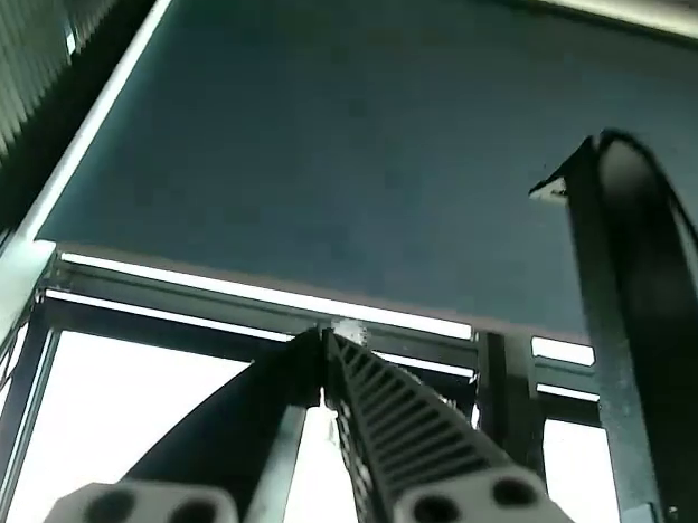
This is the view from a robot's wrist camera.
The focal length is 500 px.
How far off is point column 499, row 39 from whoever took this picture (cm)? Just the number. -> 91.9
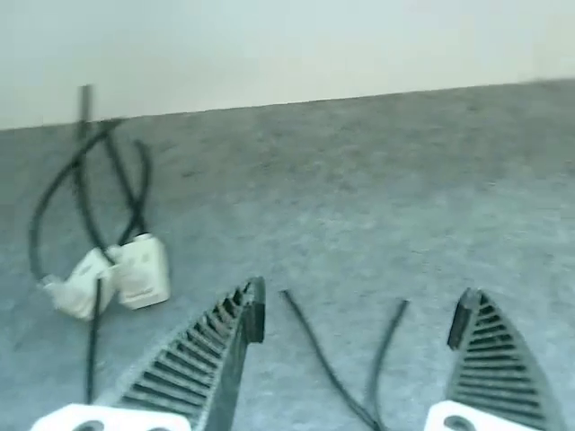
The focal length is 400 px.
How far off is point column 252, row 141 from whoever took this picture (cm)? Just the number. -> 38.6
